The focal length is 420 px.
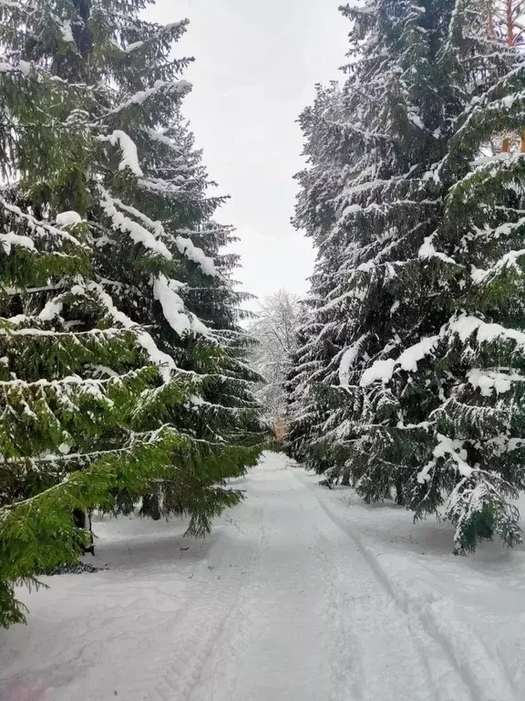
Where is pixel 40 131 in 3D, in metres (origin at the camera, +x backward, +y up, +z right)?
(-4.39, 2.26, -2.30)

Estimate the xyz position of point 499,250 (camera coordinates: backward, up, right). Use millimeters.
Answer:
(-8039, 1892, 4501)

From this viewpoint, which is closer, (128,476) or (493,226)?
(128,476)

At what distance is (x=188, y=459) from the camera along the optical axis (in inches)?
283

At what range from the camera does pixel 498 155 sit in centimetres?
715

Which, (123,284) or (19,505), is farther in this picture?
(123,284)

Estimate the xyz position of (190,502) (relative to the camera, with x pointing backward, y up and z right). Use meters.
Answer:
(-7.65, -2.74, -1.29)

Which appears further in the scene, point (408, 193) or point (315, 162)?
point (315, 162)

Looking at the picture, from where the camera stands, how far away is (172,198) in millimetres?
9266

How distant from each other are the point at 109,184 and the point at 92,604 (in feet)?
26.0

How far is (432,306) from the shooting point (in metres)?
8.84

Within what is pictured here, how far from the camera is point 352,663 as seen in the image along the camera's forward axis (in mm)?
4324

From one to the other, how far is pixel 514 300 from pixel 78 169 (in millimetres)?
7883

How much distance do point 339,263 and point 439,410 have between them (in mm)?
7700

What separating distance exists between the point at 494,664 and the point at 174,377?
16.7ft

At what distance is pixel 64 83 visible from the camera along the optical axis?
7.22 m

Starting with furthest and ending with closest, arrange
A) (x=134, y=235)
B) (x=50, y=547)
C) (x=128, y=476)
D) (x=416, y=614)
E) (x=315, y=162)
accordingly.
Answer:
(x=315, y=162)
(x=134, y=235)
(x=416, y=614)
(x=128, y=476)
(x=50, y=547)

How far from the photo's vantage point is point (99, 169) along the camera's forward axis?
346 inches

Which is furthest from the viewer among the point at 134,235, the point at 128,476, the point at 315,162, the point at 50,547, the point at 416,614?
the point at 315,162

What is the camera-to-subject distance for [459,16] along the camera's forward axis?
26.7 feet

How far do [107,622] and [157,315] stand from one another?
5.37m

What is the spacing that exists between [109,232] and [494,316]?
762 centimetres

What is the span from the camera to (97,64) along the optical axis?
9.27 meters
